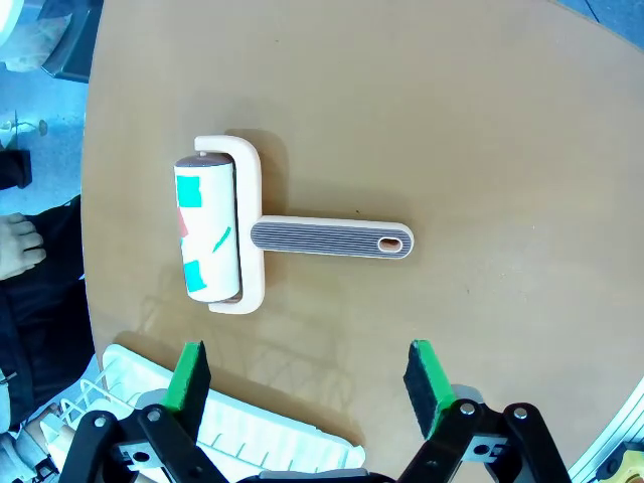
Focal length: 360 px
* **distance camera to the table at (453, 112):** 0.216m
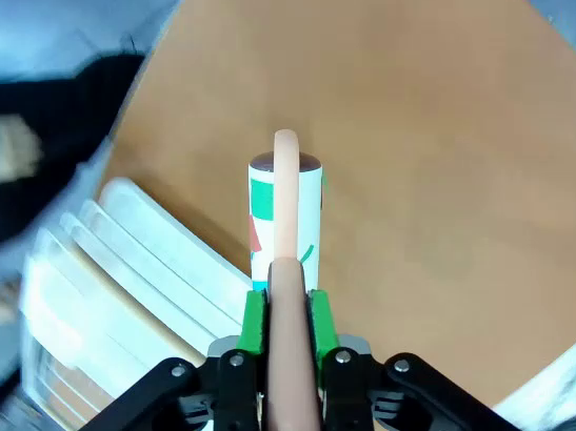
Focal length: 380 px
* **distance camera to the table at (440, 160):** 0.342m
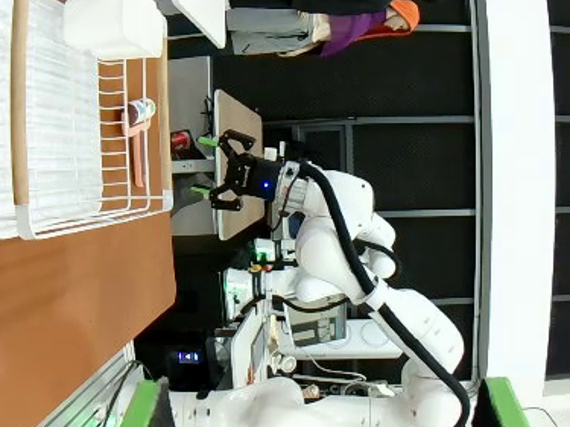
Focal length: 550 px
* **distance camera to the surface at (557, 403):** 3.335m
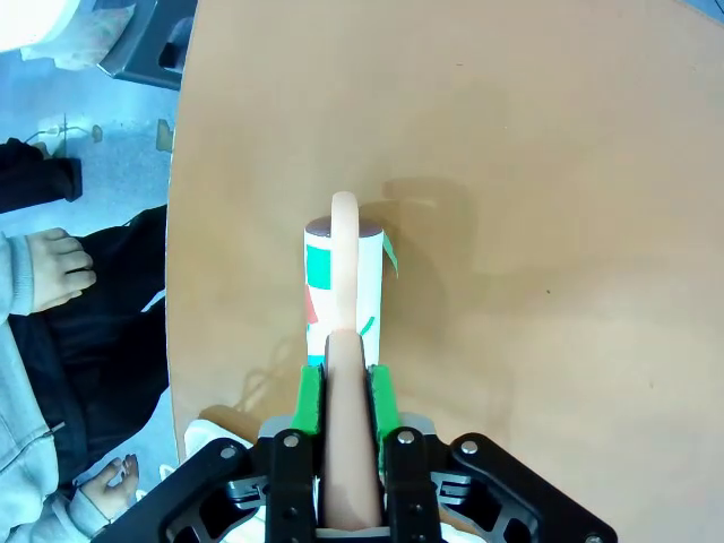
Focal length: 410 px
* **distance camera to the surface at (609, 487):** 0.263m
